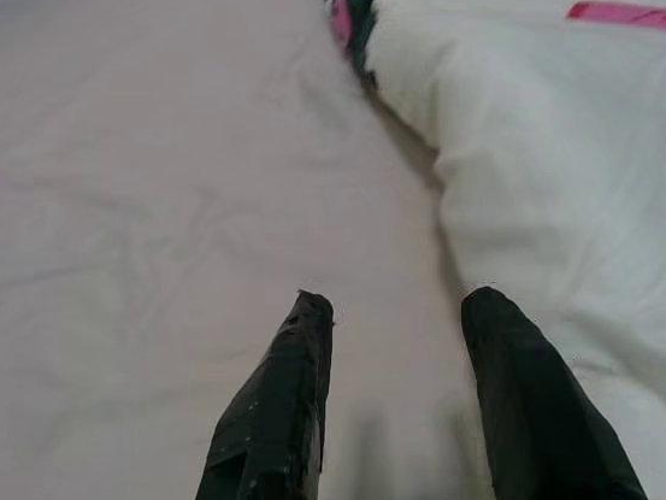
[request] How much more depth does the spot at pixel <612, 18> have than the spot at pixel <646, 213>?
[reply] Approx. 10.2 centimetres.
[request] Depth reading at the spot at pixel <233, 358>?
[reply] Approx. 27.3 centimetres.
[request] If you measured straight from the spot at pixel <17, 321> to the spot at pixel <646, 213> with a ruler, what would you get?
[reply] Approx. 37.0 centimetres.
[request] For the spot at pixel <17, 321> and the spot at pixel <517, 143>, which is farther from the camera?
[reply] The spot at pixel <17, 321>.
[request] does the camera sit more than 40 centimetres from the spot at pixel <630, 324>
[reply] No.
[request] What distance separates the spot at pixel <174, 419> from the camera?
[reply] Approx. 26.0 centimetres.
